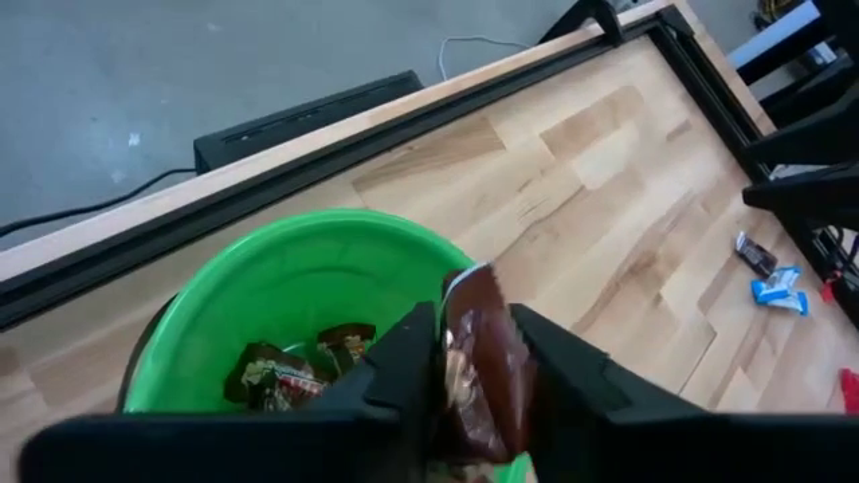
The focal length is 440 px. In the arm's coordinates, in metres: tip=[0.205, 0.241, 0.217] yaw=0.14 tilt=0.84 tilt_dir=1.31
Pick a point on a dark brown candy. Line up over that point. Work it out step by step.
Dark brown candy: pixel (479, 365)
Going straight down, the gripper lands at: (320, 392)
Offset right in the picture ~ -0.010 m (measured in the arm's xy plane; from this camera angle, the point appears right of the landing spot)
Offset up in the picture ~ -0.015 m (measured in the arm's xy plane; from this camera angle, the point appears above the landing spot)
Picture right, in the arm's axes = (cos(yaw), sin(yaw)) = (cos(0.14), sin(0.14)) = (0.990, 0.140)
Picture up, in the arm's axes = (-sin(yaw), cos(yaw)) = (-0.140, 0.990)
Move = offset right * picture right + offset up * picture up = -0.010 * (0.990, 0.140) + (-0.015) * (-0.140, 0.990) = (-0.008, -0.016) m
Target = tip + move = (0.205, 0.241) + (-0.008, -0.016) = (0.197, 0.225) m
Distance to move = sqrt((-0.008)**2 + (-0.016)**2) = 0.018 m
Lined up before moving (within 0.02 m)? 0.018 < 0.02, so yes
